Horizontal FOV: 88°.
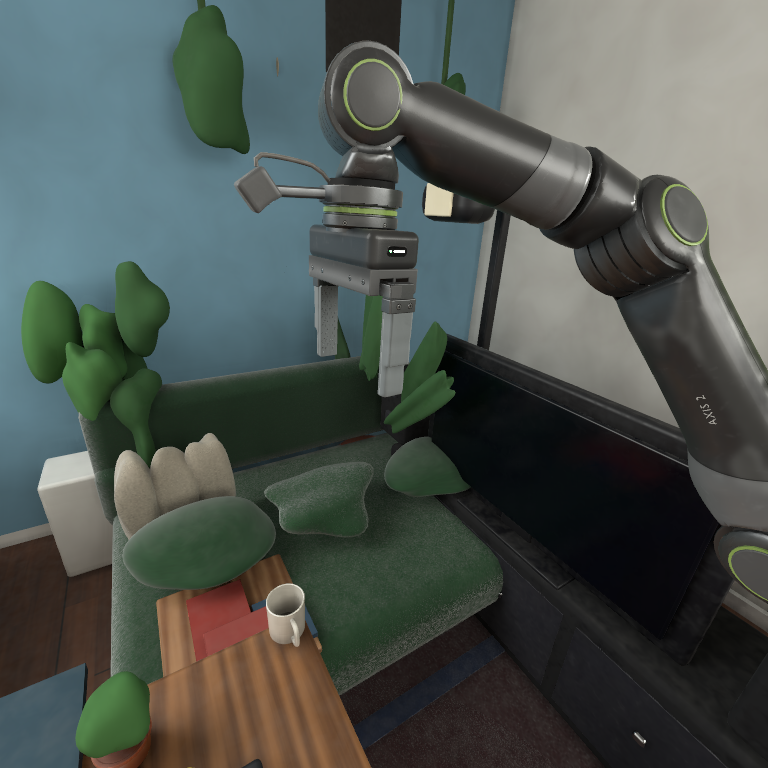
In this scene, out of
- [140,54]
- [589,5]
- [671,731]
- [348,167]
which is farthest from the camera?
[589,5]

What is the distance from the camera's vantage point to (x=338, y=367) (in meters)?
2.223

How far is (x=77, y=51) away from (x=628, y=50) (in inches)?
100.03

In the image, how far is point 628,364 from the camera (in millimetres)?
2278

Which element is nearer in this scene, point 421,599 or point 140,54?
point 421,599

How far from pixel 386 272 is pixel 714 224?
2261 mm

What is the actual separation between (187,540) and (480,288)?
262.6cm

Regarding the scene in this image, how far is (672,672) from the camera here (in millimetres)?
1194

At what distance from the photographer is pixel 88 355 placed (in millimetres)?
1612

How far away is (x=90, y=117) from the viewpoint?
5.601 ft

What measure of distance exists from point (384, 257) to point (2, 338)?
2.308 meters

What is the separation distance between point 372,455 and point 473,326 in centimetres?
155.0

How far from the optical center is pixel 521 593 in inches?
62.20

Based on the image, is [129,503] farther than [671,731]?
Yes

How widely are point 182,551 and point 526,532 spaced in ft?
4.274

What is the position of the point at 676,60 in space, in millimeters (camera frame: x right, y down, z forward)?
(1368, -1513, 1866)

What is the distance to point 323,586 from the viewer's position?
1486 mm

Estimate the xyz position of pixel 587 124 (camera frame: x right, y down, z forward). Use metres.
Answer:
(1.150, -1.467, 2.256)

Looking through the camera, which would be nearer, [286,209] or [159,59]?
[159,59]

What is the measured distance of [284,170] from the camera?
2173 mm

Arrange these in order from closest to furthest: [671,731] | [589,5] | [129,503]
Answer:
[671,731], [129,503], [589,5]

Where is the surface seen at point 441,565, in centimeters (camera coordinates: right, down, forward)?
(23.1, 73.0, 160.4)

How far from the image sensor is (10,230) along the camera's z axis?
1.704 m
